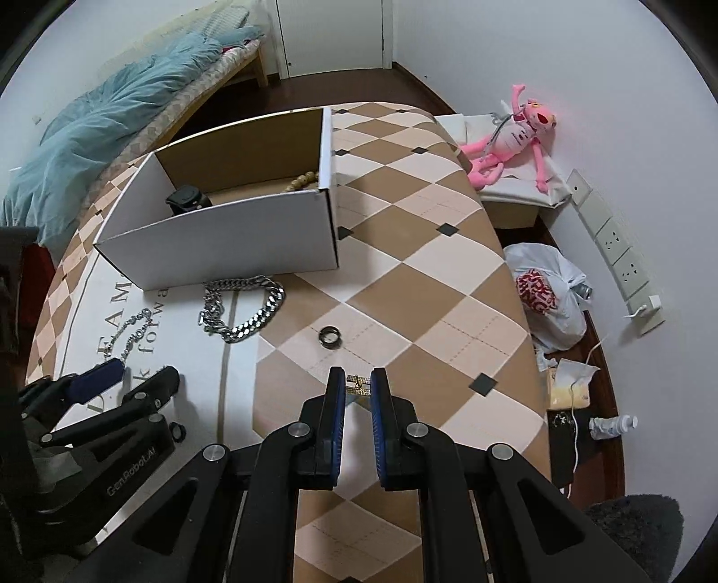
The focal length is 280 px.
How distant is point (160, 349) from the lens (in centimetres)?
16.8

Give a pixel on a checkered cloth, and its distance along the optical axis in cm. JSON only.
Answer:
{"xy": [404, 278], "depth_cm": 18.6}

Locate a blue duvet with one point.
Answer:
[112,117]

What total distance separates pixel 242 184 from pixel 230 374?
0.189m

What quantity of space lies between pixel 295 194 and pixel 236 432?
139 millimetres

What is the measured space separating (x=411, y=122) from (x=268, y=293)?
0.286 meters

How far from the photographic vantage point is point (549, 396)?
1.556 feet

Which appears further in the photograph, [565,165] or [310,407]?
[565,165]

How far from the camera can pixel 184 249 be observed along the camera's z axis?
155mm

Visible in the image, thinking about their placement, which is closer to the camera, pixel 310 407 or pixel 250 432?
pixel 310 407

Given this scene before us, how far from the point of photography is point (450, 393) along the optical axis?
0.489 ft

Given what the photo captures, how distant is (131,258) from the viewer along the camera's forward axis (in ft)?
0.495

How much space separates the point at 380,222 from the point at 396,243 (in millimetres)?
25

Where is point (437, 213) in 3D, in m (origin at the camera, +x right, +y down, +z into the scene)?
(0.067, -0.076, 0.214)

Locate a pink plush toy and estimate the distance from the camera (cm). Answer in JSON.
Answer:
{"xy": [511, 135], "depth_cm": 57.5}

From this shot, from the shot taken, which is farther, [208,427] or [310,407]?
[208,427]

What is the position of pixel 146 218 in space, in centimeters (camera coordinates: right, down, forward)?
(-19.2, -8.0, 19.0)

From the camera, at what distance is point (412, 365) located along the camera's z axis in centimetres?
15.8

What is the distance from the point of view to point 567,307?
0.475 metres

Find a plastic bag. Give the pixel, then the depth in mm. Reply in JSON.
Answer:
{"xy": [548, 296], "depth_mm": 470}

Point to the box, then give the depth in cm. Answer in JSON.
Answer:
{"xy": [223, 233], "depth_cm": 14.7}

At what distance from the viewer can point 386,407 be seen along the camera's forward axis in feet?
0.282
